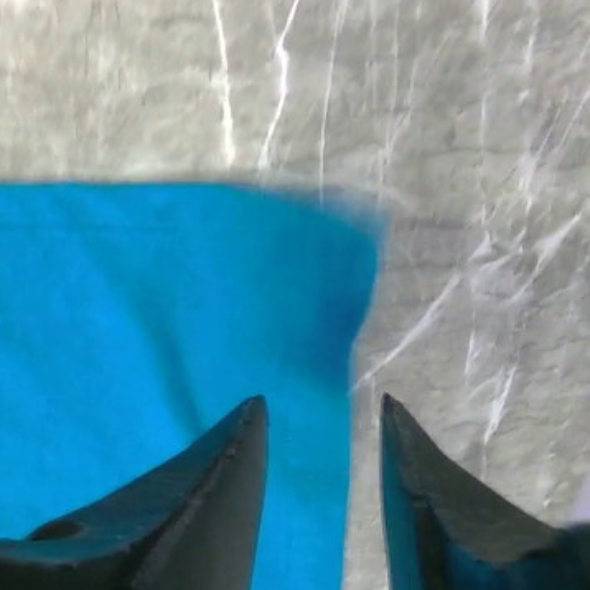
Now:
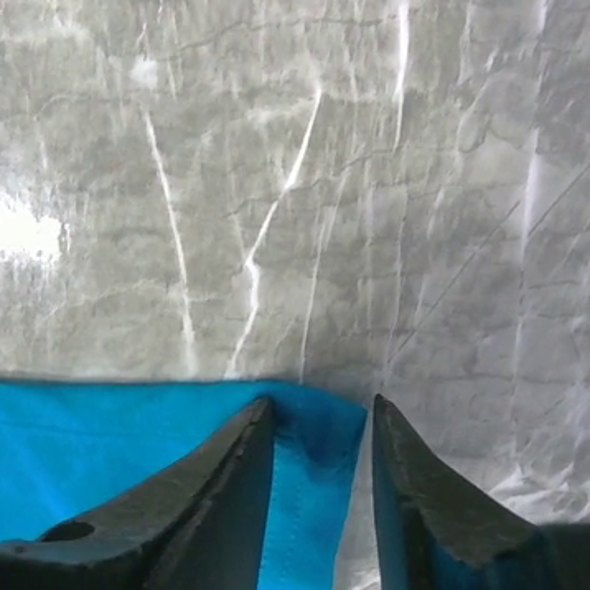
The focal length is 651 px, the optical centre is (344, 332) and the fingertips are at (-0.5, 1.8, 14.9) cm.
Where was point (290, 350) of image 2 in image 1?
[313, 133]
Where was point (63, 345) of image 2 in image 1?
[113, 139]
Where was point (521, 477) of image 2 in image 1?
[490, 243]
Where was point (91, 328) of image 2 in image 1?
[140, 120]
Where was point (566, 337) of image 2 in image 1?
[516, 110]
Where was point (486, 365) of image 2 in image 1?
[462, 138]
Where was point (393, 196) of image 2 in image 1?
out of view
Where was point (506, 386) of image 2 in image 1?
[476, 158]
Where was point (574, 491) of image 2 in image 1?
[527, 254]
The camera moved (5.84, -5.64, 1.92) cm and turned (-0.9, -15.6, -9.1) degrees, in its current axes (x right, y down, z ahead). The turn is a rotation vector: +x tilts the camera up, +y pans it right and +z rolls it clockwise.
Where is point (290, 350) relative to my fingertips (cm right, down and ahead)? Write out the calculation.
Same point in image 1: (313, 133)
Lens distortion: small
With the camera's turn undone = (313, 133) rotated by (0.9, 15.6, 9.1) degrees = (527, 127)
Disparity in x = 527 − 290 = 237 px
Pixels from centre = 527 − 344 = 183 px
Depth = (focal length × move right − pixels from centre × move ahead) ÷ disparity = (651 × 5.84 − 183 × 1.92) ÷ 237 = (3801.84 − 351.36) ÷ 237 = 3450.48 ÷ 237 = 14.6 cm
Right of the camera = (x − centre x) × depth ÷ focal length = (290 − 344) × 14.6 ÷ 651 = -1.2 cm
Down from the camera = (y − centre y) × depth ÷ focal length = (350 − 332) × 14.6 ÷ 651 = 0.4 cm
From the fingertips = (right, down, depth) − fingertips = (-1.2, 0.4, 14.6) − (-0.5, 1.8, 14.9) = (-0.7, -1.4, -0.3) cm
Between the fingers? maybe
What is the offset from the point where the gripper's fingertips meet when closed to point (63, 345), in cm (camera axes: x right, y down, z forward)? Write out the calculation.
Same point in image 1: (113, 139)
Lens distortion: small
With the camera's turn undone = (113, 139) rotated by (0.9, 15.6, 9.1) degrees = (330, 119)
Disparity in x = 330 − 63 = 267 px
Pixels from centre = 330 − 344 = -14 px
Depth = (focal length × move right − pixels from centre × move ahead) ÷ disparity = (651 × 5.84 − (-14) × 1.92) ÷ 267 = (3801.84 − (-26.88)) ÷ 267 = 3828.72 ÷ 267 = 14.3 cm
Right of the camera = (x − centre x) × depth ÷ focal length = (63 − 344) × 14.3 ÷ 651 = -6.2 cm
Down from the camera = (y − centre y) × depth ÷ focal length = (345 − 332) × 14.3 ÷ 651 = 0.3 cm
From the fingertips = (right, down, depth) − fingertips = (-6.2, 0.3, 14.3) − (-0.5, 1.8, 14.9) = (-5.7, -1.5, -0.6) cm
Between the fingers? no
